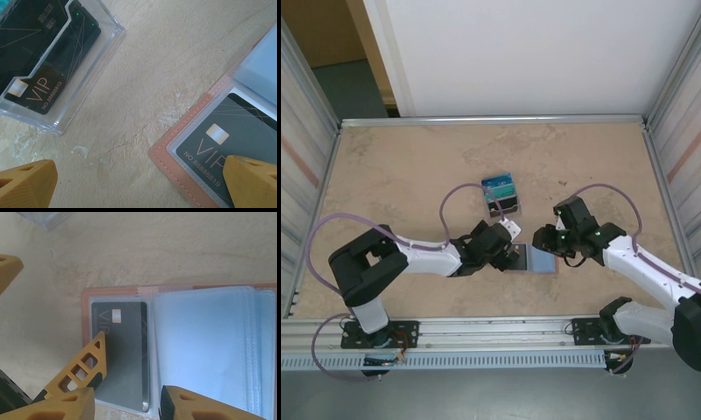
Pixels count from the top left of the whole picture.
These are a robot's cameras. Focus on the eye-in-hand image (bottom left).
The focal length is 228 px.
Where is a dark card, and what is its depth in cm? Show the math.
Position in the image: (123, 345)
Edge pixels: (119, 301), (122, 409)
Span in the image = √((122 − 119)² + (409 − 301)²) = 108 px
Actual span ≈ 9.2 cm
Depth = focal length × actual span ÷ span in the image = 228 × 9.2 ÷ 108 = 19.4 cm
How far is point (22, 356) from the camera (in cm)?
27.4
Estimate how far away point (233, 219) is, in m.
0.134
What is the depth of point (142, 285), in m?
0.173
